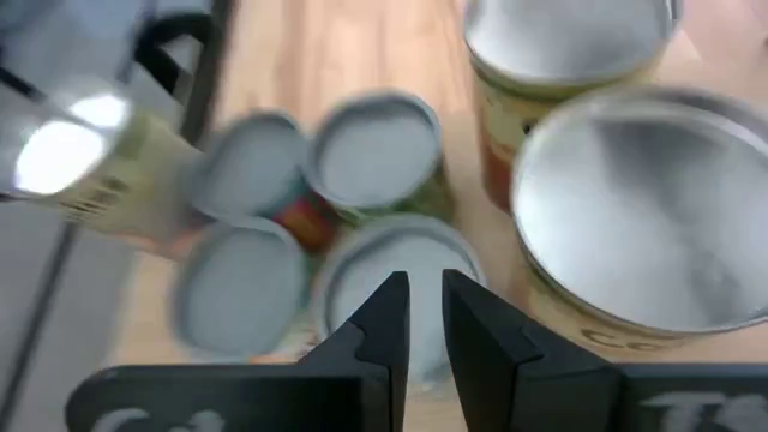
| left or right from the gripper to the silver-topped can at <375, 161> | left |
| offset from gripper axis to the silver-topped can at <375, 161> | left 2 centimetres, up 2 centimetres |
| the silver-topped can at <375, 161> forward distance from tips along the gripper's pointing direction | 7 centimetres |
